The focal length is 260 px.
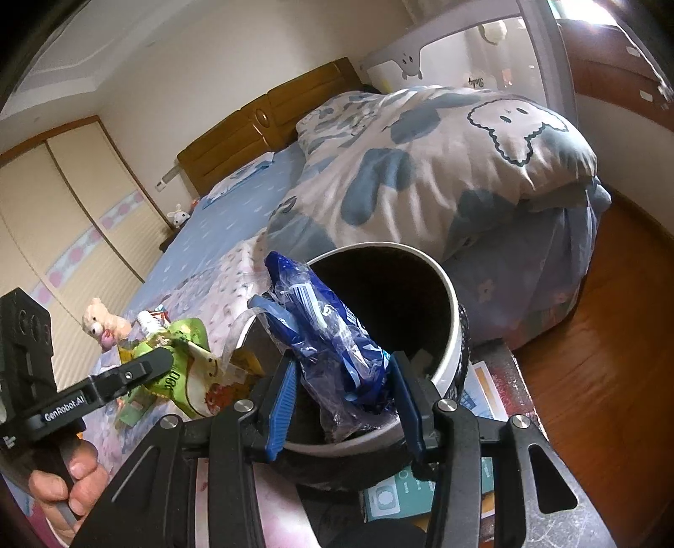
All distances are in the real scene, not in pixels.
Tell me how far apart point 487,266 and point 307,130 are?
1577 millimetres

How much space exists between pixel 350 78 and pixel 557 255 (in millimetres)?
2157

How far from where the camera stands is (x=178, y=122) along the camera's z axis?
1683mm

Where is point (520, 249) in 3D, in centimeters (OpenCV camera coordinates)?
(30.8, -7.0, 37.0)

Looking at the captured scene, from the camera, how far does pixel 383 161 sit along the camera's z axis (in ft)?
1.121

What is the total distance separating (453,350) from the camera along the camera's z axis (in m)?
0.143

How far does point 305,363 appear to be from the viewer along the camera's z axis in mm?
103

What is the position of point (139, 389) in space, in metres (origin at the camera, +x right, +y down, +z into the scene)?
(-0.279, 0.137, 0.255)

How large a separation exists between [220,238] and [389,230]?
2.681ft

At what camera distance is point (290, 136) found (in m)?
1.920

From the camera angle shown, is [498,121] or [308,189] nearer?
[498,121]

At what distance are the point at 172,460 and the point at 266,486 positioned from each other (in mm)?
149

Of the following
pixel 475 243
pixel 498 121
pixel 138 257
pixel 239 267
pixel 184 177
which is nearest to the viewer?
pixel 498 121

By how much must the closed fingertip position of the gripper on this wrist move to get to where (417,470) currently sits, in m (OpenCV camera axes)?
(0.051, 0.088, 0.013)

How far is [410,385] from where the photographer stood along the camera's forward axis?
88mm

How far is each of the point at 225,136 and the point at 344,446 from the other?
2457 mm

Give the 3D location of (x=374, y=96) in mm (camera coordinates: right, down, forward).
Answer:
(210, -1280, 1369)

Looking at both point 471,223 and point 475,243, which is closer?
point 471,223

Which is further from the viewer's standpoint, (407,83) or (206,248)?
(407,83)

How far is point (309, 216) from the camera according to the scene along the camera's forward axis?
37.4 cm

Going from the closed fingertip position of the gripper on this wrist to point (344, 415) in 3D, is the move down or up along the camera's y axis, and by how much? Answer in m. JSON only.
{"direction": "down", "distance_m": 0.019}

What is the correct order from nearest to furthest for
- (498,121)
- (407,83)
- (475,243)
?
1. (498,121)
2. (475,243)
3. (407,83)

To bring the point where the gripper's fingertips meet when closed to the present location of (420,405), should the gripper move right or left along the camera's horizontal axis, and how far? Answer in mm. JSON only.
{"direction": "right", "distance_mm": 24}

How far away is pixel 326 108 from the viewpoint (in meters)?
1.618

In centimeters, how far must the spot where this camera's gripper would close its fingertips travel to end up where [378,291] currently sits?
16.4

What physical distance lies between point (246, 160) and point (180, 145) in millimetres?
729

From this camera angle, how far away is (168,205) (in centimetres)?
217.0
